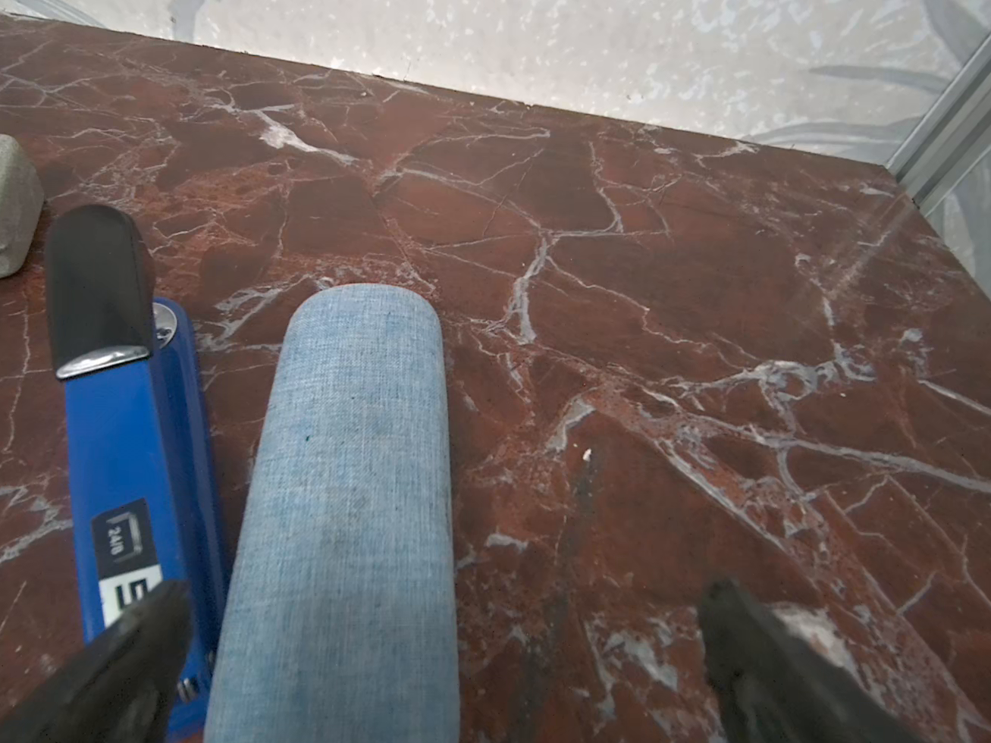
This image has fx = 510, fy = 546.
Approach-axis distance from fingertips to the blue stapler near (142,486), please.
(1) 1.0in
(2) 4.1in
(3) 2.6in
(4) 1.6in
(4) 1.6in
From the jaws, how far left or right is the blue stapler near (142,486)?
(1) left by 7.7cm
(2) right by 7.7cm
(1) left by 7.7cm
